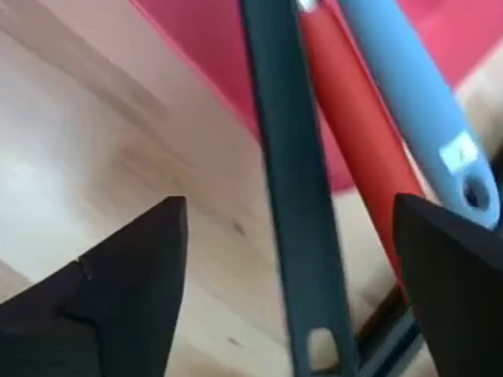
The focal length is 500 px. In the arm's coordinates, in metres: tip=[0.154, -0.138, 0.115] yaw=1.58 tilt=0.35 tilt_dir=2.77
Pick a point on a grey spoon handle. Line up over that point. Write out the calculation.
Grey spoon handle: at (295, 155)
Spot straight below the gripper: (265, 189)
Offset right in the image ≈ 0.010 m
Offset up in the image ≈ 0.011 m
Image right, in the arm's axes = (cos(yaw), sin(yaw)) = (cos(1.58), sin(1.58)) = (-0.009, 1.000)
Image up, in the arm's axes = (-sin(yaw), cos(yaw)) = (-1.000, -0.009)
Move = offset right * image right + offset up * image up = 0.010 * (-0.009, 1.000) + 0.011 * (-1.000, -0.009) = (-0.011, 0.010) m
Target = tip + move = (0.154, -0.138) + (-0.011, 0.010) = (0.143, -0.128) m
Distance to move = sqrt((-0.011)^2 + 0.010^2) = 0.015 m
Lined up before moving (within 0.02 m)? 0.015 < 0.02, so yes
